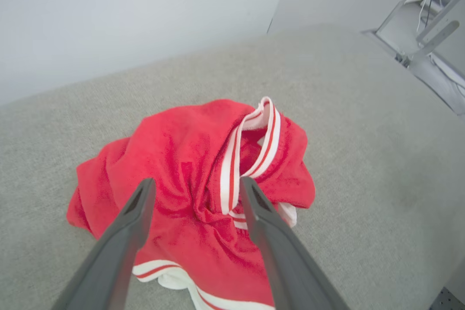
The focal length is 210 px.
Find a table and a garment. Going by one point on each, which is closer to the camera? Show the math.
Table: at (379, 150), depth ≈ 31.1 cm
Garment: at (180, 163), depth ≈ 17.3 cm
Depths: 17.3 < 31.1
Answer: garment
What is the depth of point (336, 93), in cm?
35.6
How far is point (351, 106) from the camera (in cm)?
34.6
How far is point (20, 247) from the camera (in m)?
0.191
